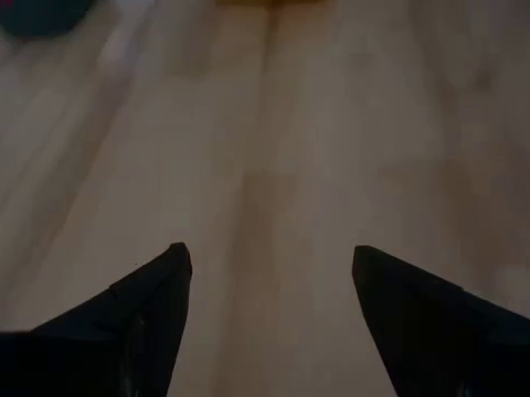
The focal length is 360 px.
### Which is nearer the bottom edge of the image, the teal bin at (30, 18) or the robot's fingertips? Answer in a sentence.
The robot's fingertips are closer to the bottom edge than the teal bin at (30, 18).

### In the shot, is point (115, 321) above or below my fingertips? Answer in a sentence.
Point (115, 321) appears below the fingertips in the shot.

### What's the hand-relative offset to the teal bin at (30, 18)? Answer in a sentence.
The move is 0.228 m to the left, 0.108 m up and 0.300 m forward.

